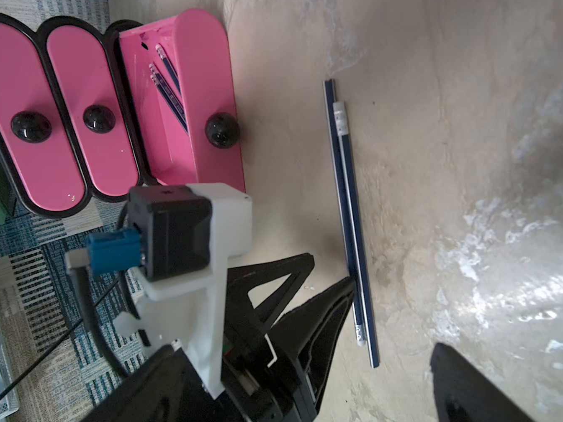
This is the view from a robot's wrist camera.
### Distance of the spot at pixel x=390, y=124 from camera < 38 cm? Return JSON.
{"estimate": true}

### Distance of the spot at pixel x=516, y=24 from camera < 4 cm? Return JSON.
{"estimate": false}

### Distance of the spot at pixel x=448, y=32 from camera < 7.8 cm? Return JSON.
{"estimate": false}

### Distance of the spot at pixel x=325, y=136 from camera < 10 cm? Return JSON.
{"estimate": false}

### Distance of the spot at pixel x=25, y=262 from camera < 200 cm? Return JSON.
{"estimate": true}

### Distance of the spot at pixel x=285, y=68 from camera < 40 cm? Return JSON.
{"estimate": true}

